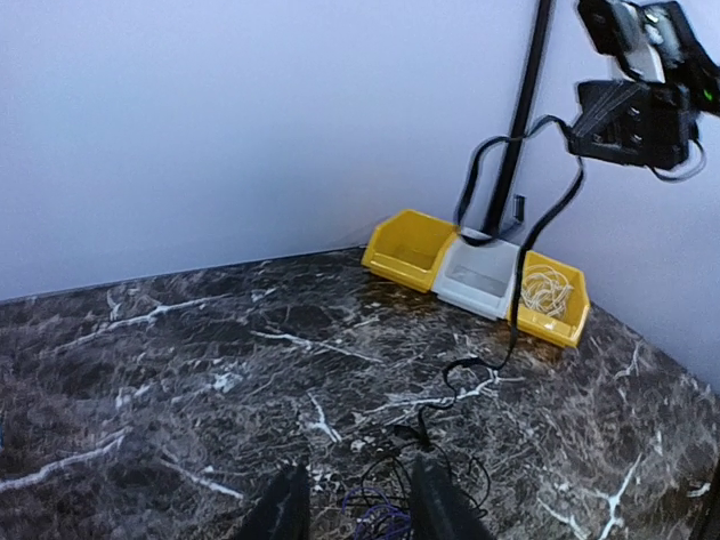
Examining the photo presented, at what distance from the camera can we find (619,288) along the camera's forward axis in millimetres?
719

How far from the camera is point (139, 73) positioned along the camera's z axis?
0.42m

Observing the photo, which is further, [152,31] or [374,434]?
[152,31]

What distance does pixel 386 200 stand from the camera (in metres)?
0.77

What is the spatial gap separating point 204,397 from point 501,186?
847 millimetres

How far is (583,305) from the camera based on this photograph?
21.06 inches

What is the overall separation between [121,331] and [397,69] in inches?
24.01

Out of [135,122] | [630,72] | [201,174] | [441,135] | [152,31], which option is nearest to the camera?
[630,72]

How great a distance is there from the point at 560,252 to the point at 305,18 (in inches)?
28.75

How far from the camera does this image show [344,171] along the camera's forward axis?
68.6 centimetres

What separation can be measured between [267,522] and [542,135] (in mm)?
978

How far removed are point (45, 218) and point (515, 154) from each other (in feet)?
3.23

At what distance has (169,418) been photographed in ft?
1.11

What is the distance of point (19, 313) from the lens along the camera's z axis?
402 mm

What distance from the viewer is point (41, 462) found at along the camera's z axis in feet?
0.81

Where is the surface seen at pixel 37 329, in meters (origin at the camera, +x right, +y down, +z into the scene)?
(-0.423, 0.077, 0.388)

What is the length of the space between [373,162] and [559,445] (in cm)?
55.9

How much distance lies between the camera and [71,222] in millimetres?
458

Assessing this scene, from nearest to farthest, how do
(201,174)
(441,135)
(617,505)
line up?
(617,505)
(201,174)
(441,135)

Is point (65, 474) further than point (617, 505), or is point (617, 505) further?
point (617, 505)

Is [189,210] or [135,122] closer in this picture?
[135,122]

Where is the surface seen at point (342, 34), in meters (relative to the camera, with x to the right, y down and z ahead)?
(-0.026, -0.378, 0.553)

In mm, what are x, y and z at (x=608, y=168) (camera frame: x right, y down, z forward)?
(535, -218, 706)
